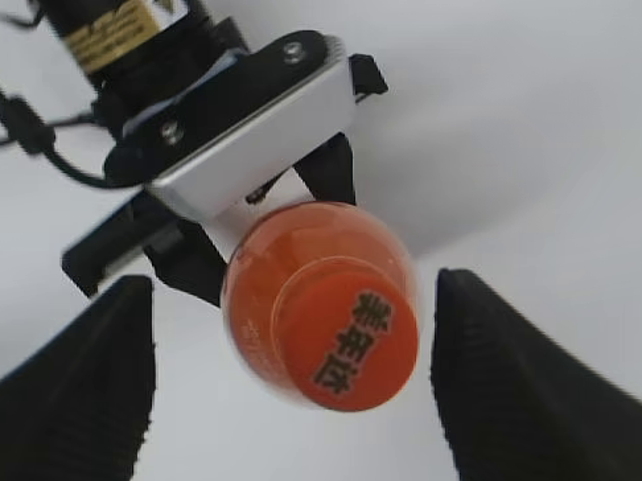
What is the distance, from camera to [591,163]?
38.5 cm

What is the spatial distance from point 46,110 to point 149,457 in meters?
0.205

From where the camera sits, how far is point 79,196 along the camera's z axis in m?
0.366

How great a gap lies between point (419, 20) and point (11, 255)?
27.1cm

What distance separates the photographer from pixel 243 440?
1.239 ft

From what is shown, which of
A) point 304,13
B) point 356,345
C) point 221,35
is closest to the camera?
point 356,345

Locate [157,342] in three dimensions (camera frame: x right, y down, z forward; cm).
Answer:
(-9.3, 5.8, 37.3)

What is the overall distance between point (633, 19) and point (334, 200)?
23.3 cm

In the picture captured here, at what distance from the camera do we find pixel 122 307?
0.337 feet

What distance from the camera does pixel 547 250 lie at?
384mm

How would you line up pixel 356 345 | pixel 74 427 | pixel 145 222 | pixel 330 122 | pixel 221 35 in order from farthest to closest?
pixel 145 222, pixel 221 35, pixel 330 122, pixel 356 345, pixel 74 427

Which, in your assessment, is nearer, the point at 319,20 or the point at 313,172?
the point at 313,172

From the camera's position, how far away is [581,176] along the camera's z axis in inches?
15.16

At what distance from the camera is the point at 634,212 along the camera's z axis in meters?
0.387

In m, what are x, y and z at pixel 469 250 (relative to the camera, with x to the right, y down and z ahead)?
(0.086, 0.005, 0.382)

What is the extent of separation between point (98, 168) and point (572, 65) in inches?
11.16

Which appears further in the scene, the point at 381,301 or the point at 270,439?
the point at 270,439

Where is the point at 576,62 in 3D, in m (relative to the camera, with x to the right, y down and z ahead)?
(0.152, -0.106, 0.384)

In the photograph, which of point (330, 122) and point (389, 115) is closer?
point (330, 122)

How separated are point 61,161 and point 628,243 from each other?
31.4 cm

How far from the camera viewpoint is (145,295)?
0.112 metres

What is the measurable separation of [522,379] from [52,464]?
5.6 centimetres

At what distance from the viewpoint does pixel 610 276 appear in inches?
15.22
